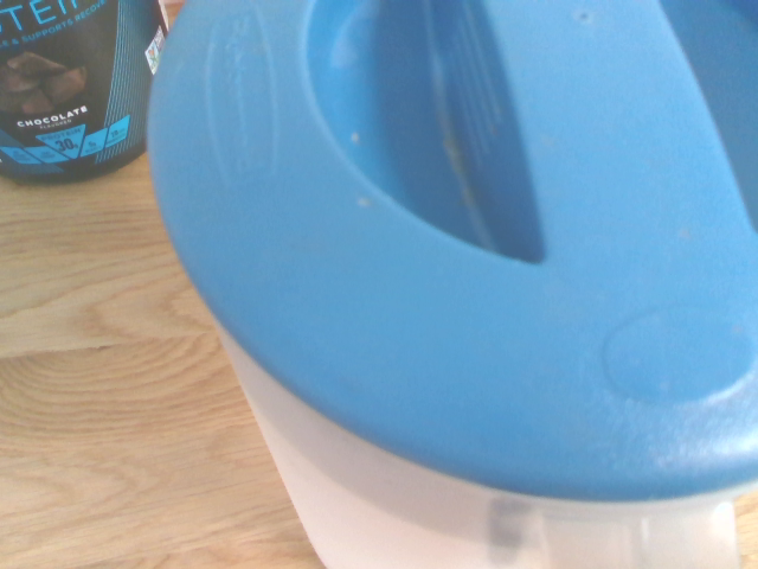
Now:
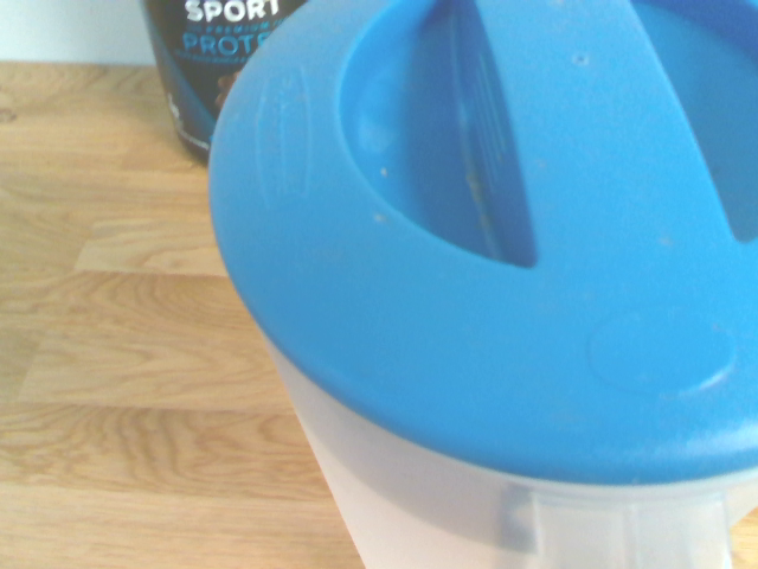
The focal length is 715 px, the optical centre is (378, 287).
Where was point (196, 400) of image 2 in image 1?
[52, 554]
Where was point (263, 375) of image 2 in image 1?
[141, 495]
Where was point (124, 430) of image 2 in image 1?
out of view
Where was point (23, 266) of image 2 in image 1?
out of view
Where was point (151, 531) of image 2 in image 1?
out of view
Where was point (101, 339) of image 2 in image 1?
out of view
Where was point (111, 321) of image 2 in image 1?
out of view
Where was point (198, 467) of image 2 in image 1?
out of view
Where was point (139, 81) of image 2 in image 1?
out of view
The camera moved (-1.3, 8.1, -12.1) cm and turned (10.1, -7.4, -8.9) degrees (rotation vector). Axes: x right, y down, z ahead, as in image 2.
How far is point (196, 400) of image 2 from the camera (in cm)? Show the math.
Match in image 1: (52, 554)
Lens distortion: small
With the camera's turn undone = (52, 554) rotated by (-10.1, 7.4, 8.9) degrees = (90, 639)
Disparity in y = 639 − 400 = 239 px
Pixels from centre = 639 − 287 = 352 px
Depth = (focal length × move down − pixels from centre × move ahead) ÷ disparity = (715 × 8.1 − 352 × (-12.1)) ÷ 239 = (5791.5 − (-4259.2)) ÷ 239 = 10050.7 ÷ 239 = 42.1 cm
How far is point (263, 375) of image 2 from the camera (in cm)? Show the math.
Match in image 1: (141, 495)
Lens distortion: small
With the camera's turn undone = (141, 495) rotated by (-10.1, 7.4, 8.9) degrees = (188, 595)
Disparity in y = 595 − 375 = 220 px
Pixels from centre = 595 − 287 = 308 px
Depth = (focal length × move down − pixels from centre × move ahead) ÷ disparity = (715 × 8.1 − 308 × (-12.1)) ÷ 220 = (5791.5 − (-3726.8)) ÷ 220 = 9518.3 ÷ 220 = 43.3 cm
